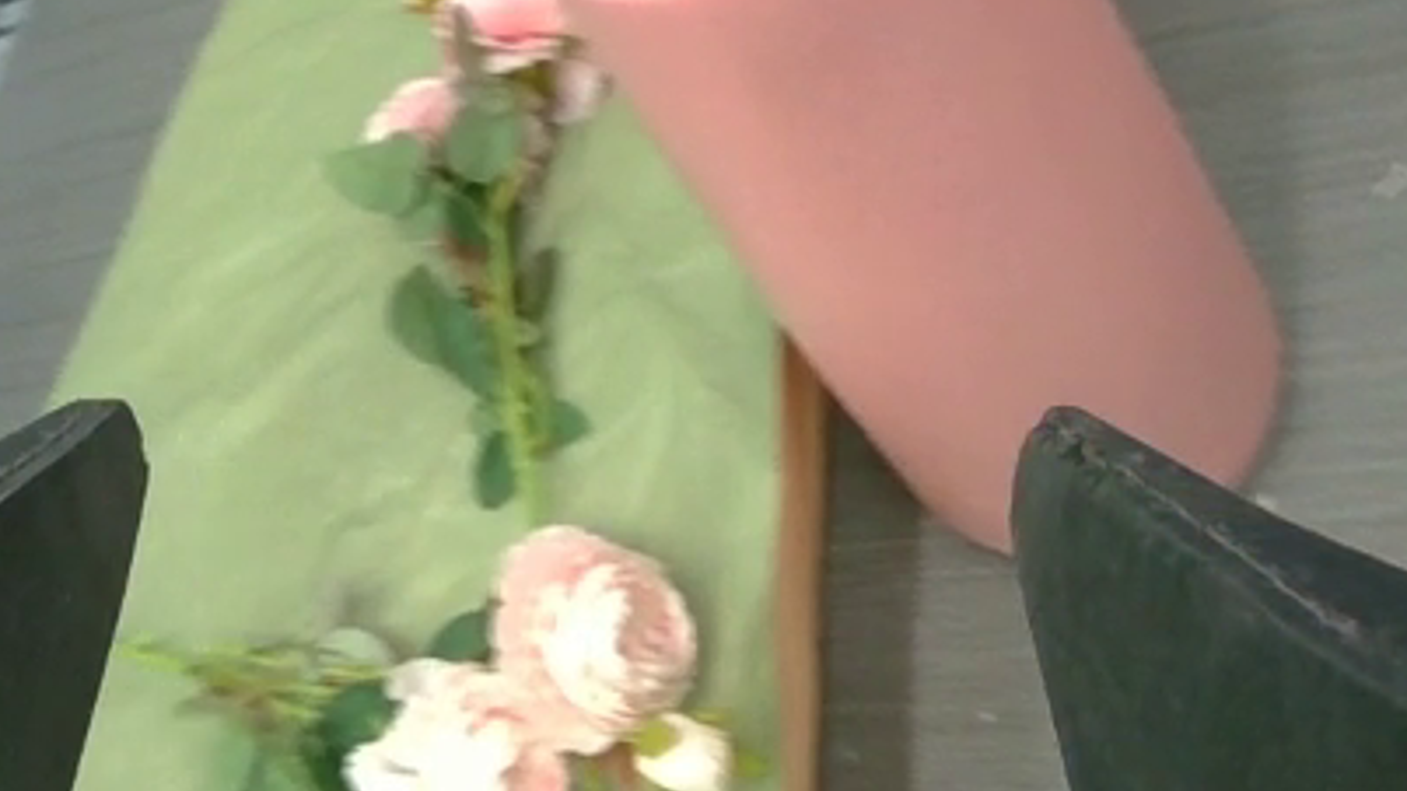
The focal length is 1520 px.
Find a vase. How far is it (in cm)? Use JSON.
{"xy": [876, 64], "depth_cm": 28.1}
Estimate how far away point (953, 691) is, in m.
0.459
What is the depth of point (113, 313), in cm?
76.6
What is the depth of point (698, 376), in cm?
56.1
